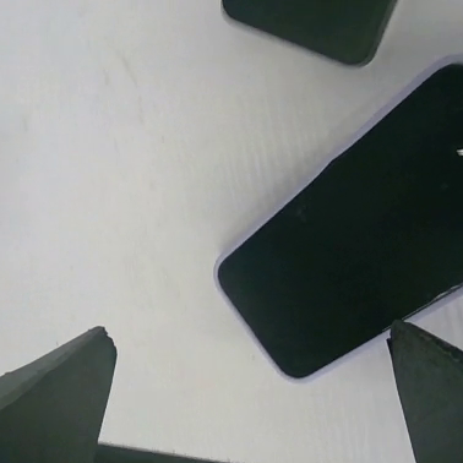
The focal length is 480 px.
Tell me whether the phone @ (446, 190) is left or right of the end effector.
From what I can see, right.
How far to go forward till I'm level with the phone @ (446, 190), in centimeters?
5.8 cm in the pointing direction.
